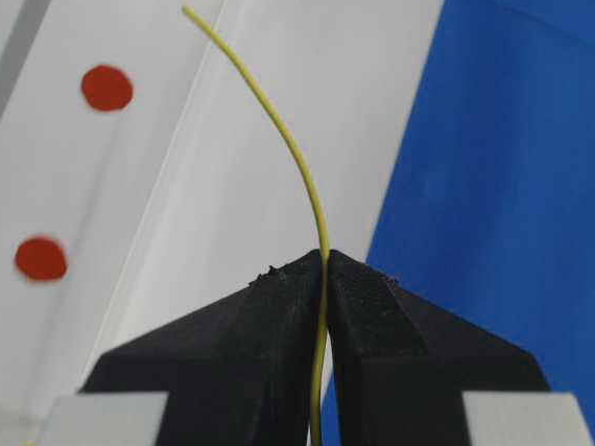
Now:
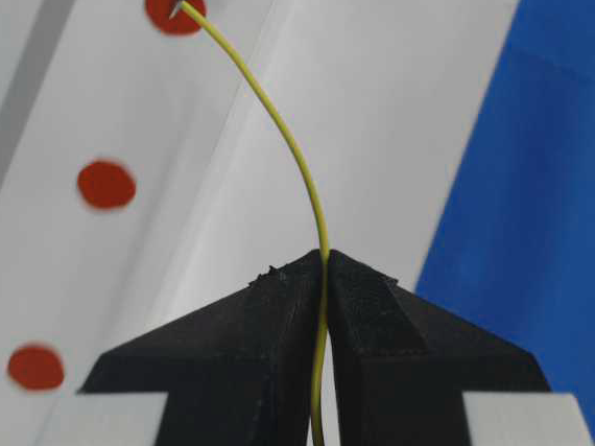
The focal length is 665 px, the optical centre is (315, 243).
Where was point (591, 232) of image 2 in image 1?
[543, 156]
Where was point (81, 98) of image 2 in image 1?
[82, 15]
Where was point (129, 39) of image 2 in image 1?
out of view
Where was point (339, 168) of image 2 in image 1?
[313, 89]
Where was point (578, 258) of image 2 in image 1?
[533, 180]
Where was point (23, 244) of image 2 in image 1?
[28, 145]
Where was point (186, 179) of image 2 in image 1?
[175, 88]
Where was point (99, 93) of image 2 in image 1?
[97, 11]
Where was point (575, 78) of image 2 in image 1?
[519, 18]
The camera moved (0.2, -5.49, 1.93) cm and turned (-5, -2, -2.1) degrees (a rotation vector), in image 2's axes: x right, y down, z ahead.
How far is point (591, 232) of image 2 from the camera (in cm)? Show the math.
In image 1: (543, 156)
Lens distortion: small
Without the rotation = (543, 156) rotated by (5, 2, 2.1) degrees = (577, 104)
Shift in y = 104 - 232 = -128 px
Pixels from centre = 104 - 243 = -139 px
Depth = (focal length * move down - pixels from centre * move ahead) / shift = (665 * (-5.49) - (-139) * 1.93) / (-128) = (-3650.85 - (-268.27)) / (-128) = -3382.58 / (-128) = 26.4 cm
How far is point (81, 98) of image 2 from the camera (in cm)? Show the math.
In image 1: (82, 15)
Lens distortion: small
Without the rotation = (82, 15) rotated by (5, 2, 2.1) degrees = (110, -57)
Shift in y = -57 - 98 = -155 px
Pixels from centre = -57 - 243 = -300 px
Depth = (focal length * move down - pixels from centre * move ahead) / shift = (665 * (-5.49) - (-300) * 1.93) / (-155) = (-3650.85 - (-579)) / (-155) = -3071.85 / (-155) = 19.8 cm
